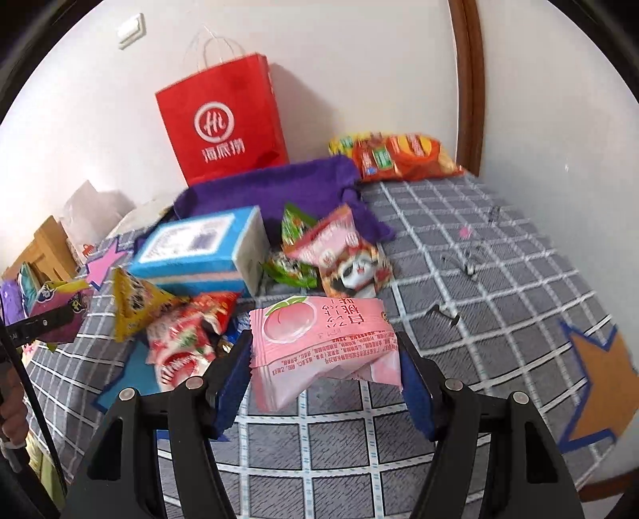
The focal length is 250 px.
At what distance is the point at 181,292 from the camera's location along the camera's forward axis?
237mm

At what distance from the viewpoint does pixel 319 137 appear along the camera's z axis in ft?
1.746

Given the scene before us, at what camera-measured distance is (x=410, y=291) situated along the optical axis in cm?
21.6

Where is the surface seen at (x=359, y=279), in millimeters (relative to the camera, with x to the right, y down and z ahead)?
(28, 6, 199)

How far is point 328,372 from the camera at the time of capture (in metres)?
0.088

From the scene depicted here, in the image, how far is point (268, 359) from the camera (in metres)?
0.092

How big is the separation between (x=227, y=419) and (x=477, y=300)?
215mm

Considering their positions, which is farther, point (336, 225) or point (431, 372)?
point (336, 225)

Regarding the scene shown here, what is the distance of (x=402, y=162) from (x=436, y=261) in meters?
0.225

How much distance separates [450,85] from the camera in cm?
42.8

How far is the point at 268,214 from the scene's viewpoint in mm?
361

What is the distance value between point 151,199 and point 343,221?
26.35 inches

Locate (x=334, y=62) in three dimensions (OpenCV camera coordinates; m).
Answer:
(0.021, -0.468, 0.400)

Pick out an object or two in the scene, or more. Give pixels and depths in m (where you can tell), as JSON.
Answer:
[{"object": "orange star marker", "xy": [599, 383]}, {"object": "blue star", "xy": [132, 375], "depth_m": 0.173}, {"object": "wooden shelf", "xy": [43, 248]}, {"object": "blue box", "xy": [199, 248], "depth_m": 0.218}, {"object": "pink peach snack packet", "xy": [323, 339], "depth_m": 0.094}]

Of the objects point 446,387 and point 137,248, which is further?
point 137,248

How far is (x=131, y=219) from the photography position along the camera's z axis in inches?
19.72

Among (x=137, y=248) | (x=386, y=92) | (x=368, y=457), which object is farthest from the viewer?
(x=386, y=92)

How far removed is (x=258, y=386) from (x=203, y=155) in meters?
0.499
